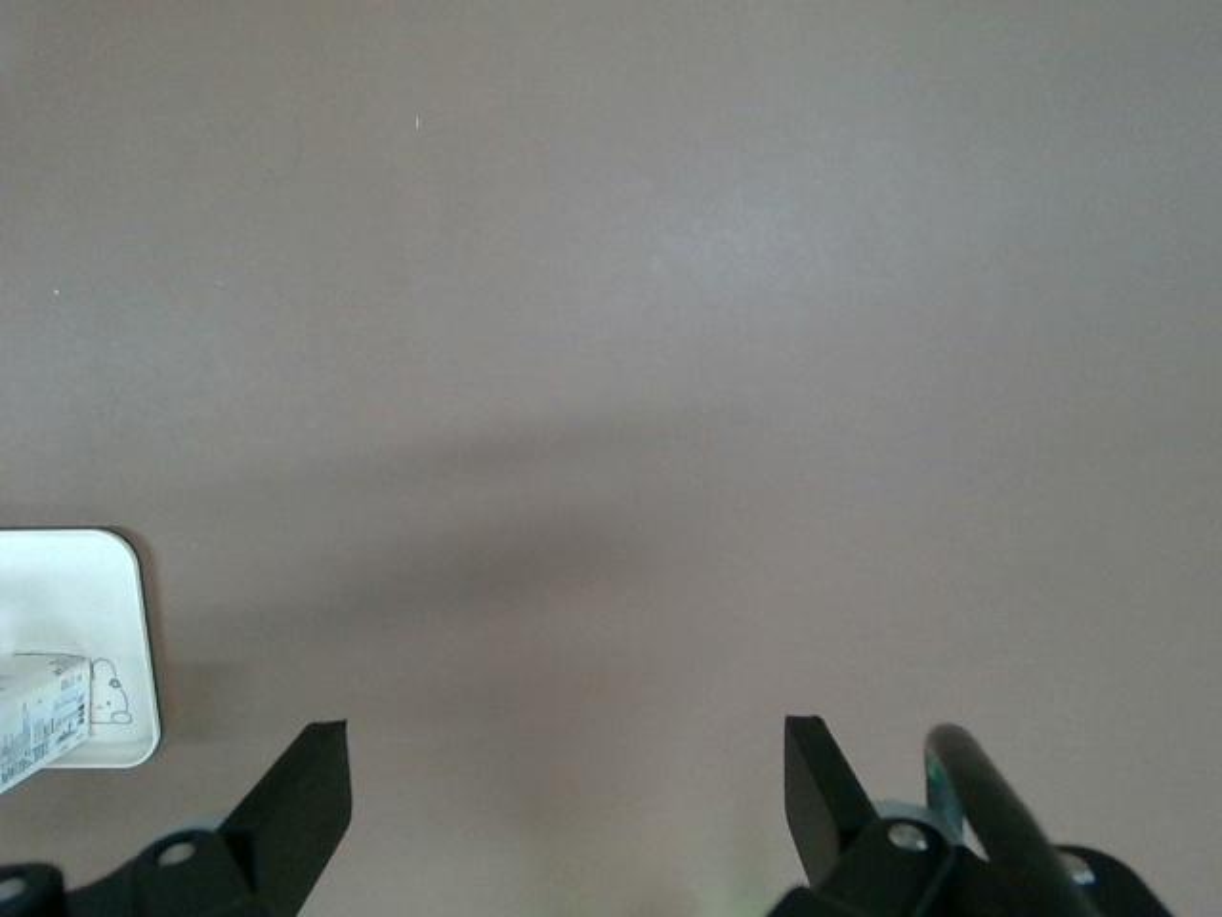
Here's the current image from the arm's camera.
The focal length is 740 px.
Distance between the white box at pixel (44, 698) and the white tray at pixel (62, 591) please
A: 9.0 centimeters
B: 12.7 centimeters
A: 9.0 centimeters
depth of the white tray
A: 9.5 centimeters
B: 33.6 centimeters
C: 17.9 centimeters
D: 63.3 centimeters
D: 63.3 centimeters
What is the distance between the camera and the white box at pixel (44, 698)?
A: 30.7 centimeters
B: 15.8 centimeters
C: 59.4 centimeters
C: 59.4 centimeters
